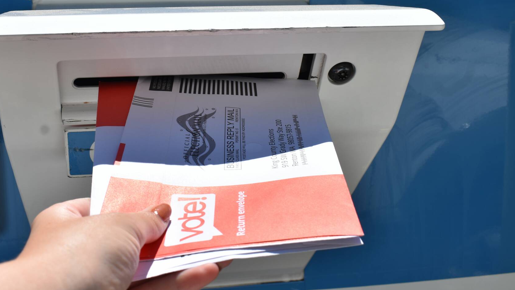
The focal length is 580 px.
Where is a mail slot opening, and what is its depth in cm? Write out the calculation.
Location: (270, 74)
Endpoints: (72, 84), (323, 57)
Apparent size = √((323 − 72)² + (84 − 57)²) = 252 px
Actual size ≈ 19.6 cm
Depth = focal length × actual size / apparent size = 580 × 19.6 / 252 = 45.1 cm
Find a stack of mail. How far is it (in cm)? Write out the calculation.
Location: (221, 168)
Endpoints: (97, 138), (351, 200)
Apparent size = √((351 − 97)² + (200 − 138)²) = 261 px
Actual size ≈ 18.3 cm
Depth = focal length × actual size / apparent size = 580 × 18.3 / 261 = 40.7 cm
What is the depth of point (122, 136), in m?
0.412
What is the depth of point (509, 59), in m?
0.506
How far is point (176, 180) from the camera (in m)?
0.399
